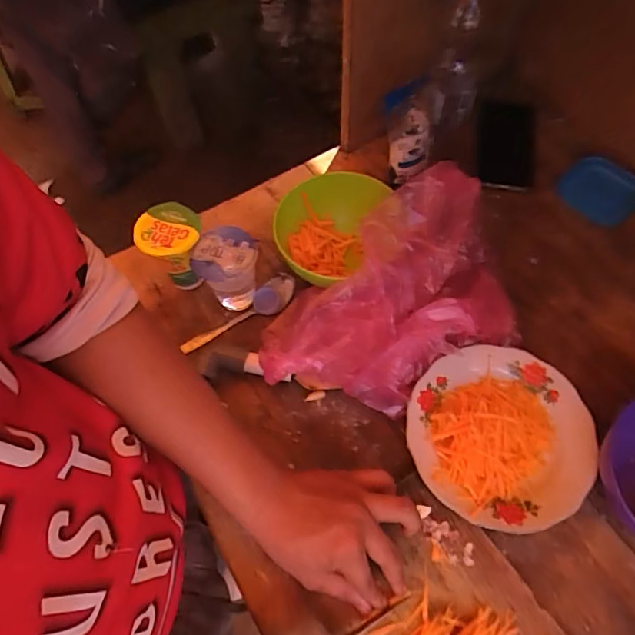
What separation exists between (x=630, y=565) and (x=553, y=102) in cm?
59.8

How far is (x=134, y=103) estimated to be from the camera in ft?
4.942

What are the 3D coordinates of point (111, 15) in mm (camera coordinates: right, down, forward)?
(-490, -717, 1174)

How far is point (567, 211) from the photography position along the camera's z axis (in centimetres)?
61.5

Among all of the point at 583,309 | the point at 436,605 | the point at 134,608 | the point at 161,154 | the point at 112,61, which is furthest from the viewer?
the point at 161,154

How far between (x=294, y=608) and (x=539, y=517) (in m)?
0.238

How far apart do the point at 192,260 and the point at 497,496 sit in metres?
0.388

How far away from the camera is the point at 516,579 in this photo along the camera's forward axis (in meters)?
0.439

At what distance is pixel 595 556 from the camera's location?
0.457 meters

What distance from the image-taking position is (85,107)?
151.6 centimetres

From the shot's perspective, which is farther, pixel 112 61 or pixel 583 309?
pixel 112 61

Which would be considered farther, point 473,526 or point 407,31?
point 407,31

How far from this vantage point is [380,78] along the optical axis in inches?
25.33

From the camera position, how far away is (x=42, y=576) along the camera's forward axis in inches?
9.38

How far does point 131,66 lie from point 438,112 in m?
0.994

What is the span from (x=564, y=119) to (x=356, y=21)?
356mm

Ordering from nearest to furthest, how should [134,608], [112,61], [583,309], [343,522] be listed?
[134,608] < [343,522] < [583,309] < [112,61]

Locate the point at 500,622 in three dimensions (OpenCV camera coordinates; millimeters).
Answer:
(157, 262, 425)

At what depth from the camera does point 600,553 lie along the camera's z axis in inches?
18.04

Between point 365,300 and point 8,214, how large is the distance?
0.343m

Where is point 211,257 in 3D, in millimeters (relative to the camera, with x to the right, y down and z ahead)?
(-115, -64, 534)

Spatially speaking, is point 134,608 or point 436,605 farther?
point 436,605

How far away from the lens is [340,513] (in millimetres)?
403
